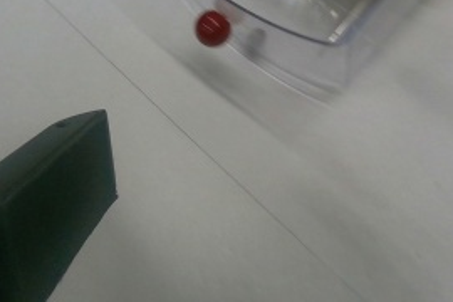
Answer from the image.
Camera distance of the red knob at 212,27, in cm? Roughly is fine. 16 centimetres
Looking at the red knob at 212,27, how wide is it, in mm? 16 millimetres
